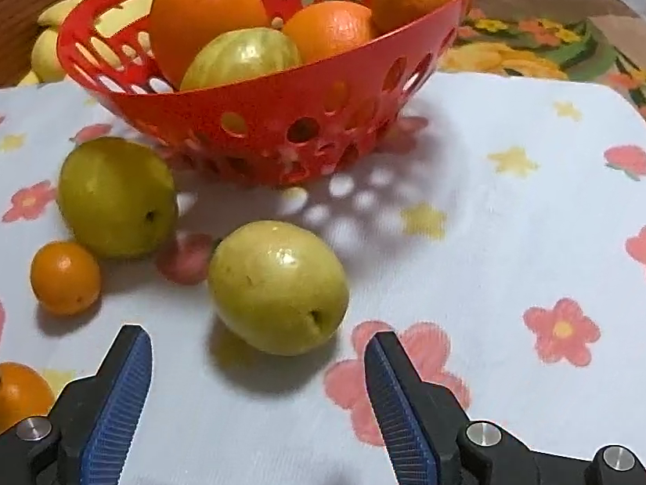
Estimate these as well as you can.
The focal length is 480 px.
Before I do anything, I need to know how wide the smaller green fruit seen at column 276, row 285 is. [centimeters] 5.4cm
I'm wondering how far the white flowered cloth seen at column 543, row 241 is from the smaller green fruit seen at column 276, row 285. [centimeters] 13.8cm
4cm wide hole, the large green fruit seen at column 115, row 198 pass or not no
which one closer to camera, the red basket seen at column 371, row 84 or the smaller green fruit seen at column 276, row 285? the smaller green fruit
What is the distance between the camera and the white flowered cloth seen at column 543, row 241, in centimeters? 20.2cm
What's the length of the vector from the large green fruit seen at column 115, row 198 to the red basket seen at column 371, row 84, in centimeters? 11.9cm
